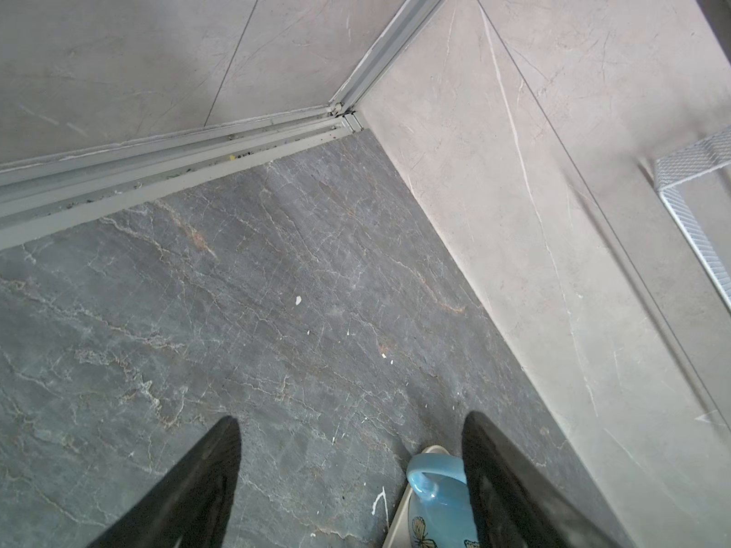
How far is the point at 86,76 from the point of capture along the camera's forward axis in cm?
22.1

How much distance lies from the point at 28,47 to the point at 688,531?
1.13 meters

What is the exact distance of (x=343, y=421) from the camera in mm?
320

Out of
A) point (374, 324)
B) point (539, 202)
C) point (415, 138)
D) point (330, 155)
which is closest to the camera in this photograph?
point (374, 324)

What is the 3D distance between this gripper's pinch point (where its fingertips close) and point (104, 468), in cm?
20.4

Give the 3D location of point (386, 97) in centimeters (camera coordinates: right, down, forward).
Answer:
(3.7, -30.0, 54.5)

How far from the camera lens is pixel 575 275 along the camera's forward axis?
0.53 meters

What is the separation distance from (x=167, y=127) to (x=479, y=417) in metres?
0.40

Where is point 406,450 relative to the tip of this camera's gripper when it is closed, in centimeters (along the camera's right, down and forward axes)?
(5.1, 14.2, 26.7)

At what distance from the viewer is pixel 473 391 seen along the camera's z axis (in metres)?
0.48

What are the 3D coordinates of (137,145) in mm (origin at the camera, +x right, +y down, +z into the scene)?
(-248, -130, 316)

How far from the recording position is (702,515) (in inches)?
24.06

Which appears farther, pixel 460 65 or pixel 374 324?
pixel 460 65

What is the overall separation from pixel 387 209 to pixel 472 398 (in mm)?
302

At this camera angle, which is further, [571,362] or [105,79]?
[571,362]

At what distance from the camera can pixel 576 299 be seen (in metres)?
0.54

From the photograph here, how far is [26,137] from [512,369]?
27.70 inches

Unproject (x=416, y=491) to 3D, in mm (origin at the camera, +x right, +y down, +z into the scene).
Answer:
(52, 208, 327)

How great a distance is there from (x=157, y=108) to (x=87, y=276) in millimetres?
180

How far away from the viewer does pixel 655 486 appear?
63.1 centimetres

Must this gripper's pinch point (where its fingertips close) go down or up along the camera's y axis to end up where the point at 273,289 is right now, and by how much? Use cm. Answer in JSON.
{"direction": "up", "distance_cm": 3.2}

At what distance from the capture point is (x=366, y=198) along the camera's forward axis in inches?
18.57

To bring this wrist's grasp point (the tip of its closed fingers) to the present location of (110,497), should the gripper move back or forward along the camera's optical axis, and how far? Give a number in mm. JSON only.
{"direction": "forward", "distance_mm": 98}

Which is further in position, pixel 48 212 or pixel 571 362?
pixel 571 362

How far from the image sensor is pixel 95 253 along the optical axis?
8.89 inches

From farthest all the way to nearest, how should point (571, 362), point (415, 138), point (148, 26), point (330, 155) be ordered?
1. point (571, 362)
2. point (415, 138)
3. point (330, 155)
4. point (148, 26)
